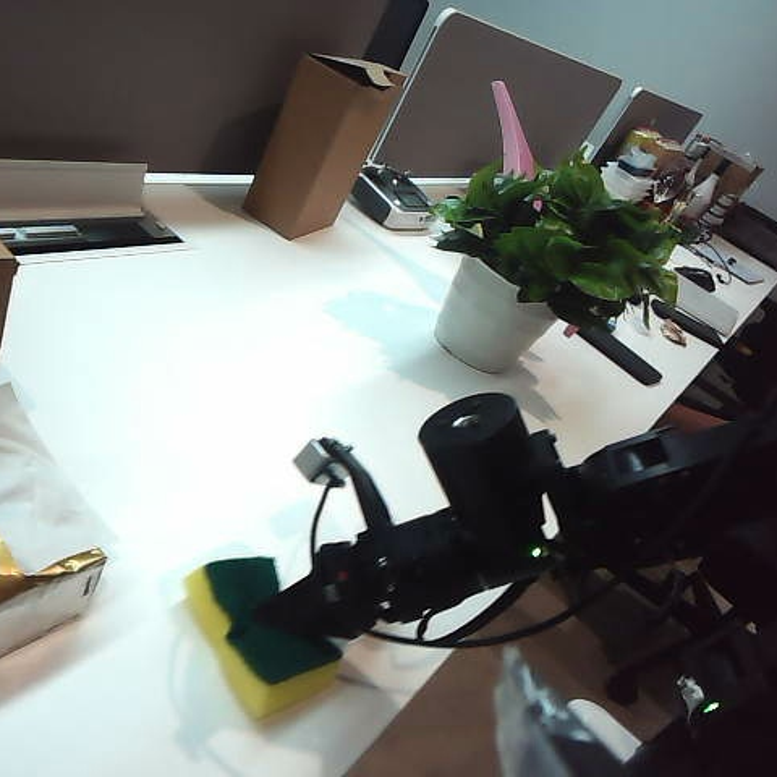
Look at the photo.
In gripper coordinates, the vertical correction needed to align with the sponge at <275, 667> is 12 inches down.
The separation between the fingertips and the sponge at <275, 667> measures 15 inches.
